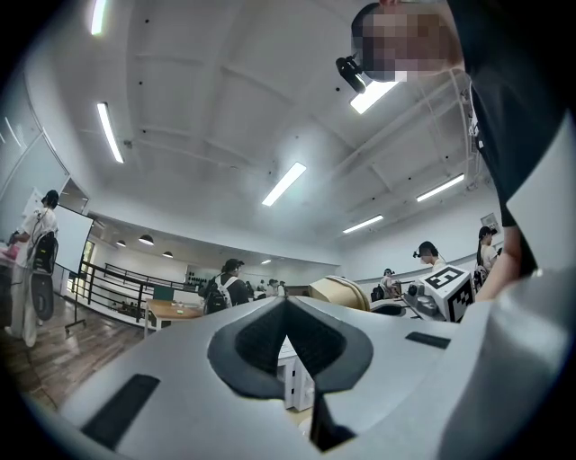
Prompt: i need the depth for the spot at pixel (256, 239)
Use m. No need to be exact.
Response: 3.8 m

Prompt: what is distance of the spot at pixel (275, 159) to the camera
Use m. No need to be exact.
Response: 2.7 m

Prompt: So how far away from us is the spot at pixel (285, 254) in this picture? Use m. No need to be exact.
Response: 4.1 m

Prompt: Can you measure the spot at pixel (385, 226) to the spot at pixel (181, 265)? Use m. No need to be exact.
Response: 9.3 m

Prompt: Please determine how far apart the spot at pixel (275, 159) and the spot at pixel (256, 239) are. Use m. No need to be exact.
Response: 2.2 m

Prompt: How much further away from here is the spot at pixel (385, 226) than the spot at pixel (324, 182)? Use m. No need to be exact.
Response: 1.2 m

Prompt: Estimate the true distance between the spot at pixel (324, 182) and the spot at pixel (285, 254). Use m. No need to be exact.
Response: 2.3 m

